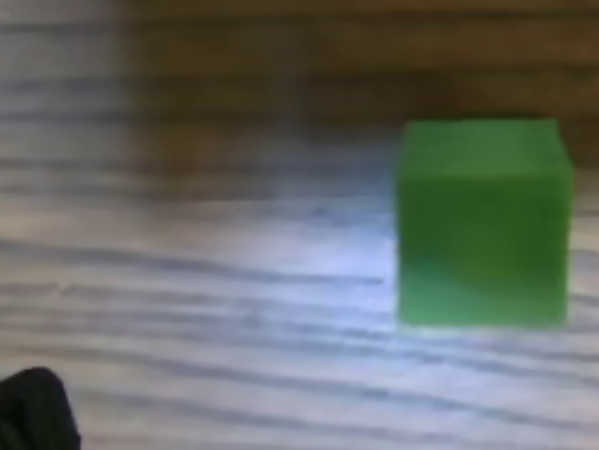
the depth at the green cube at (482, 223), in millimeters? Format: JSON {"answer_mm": 116}
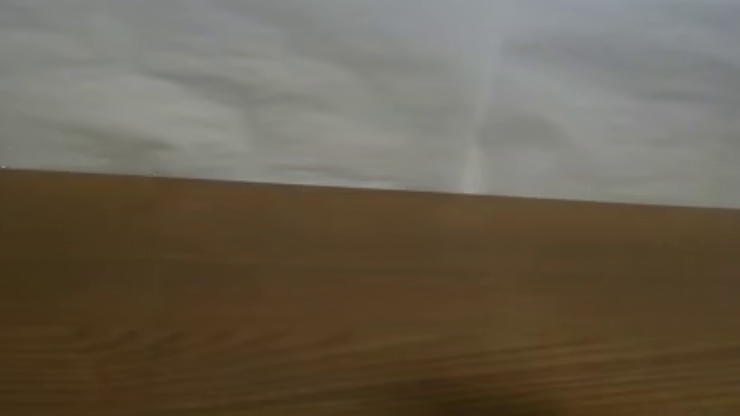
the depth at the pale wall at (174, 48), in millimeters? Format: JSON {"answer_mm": 571}
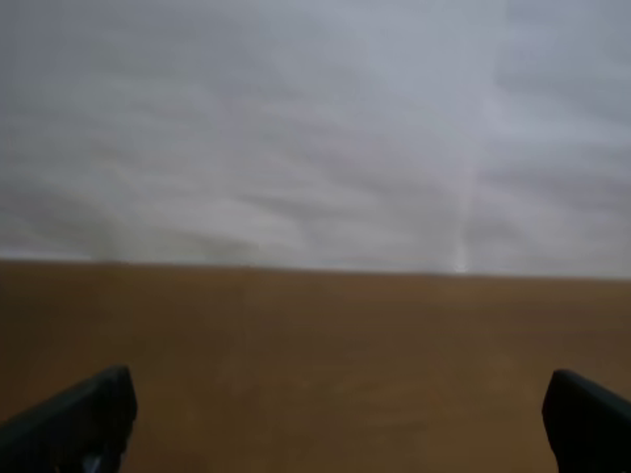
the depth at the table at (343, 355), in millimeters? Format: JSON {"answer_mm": 483}
